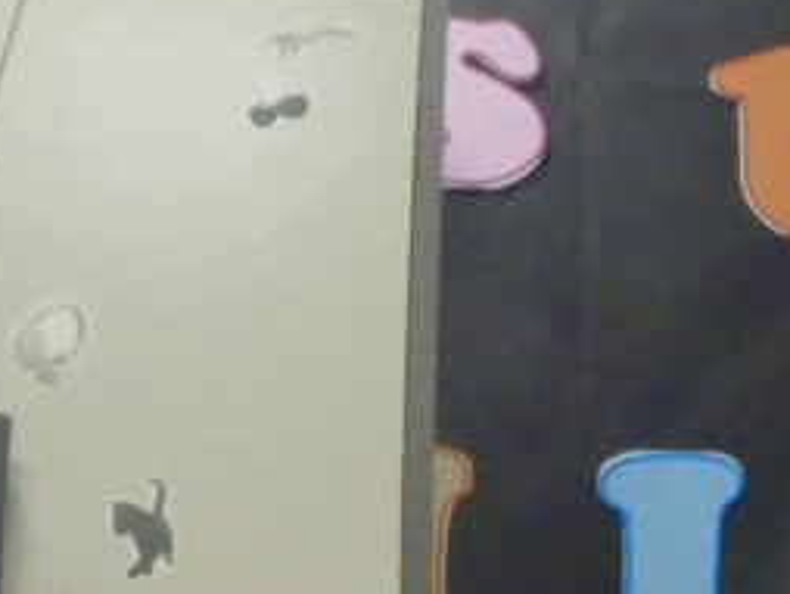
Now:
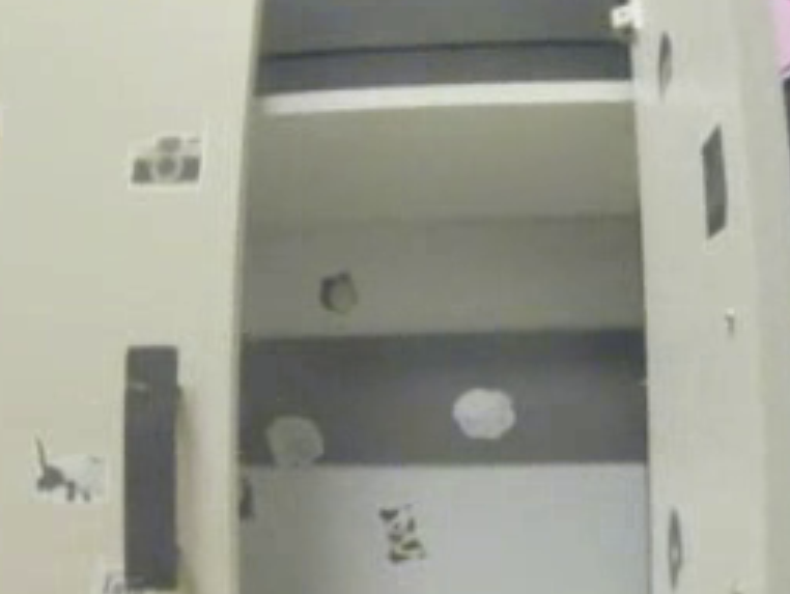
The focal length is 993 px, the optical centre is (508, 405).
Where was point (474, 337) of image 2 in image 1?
hidden
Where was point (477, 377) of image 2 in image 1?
hidden
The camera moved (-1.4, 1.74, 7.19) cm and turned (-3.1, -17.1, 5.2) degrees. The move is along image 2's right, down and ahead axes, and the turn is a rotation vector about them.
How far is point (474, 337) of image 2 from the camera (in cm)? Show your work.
Same point in image 1: hidden, so can't triangulate
Depth: about 80.1 cm
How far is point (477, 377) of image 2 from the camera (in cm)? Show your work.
Same point in image 1: hidden, so can't triangulate
Depth: about 79.9 cm
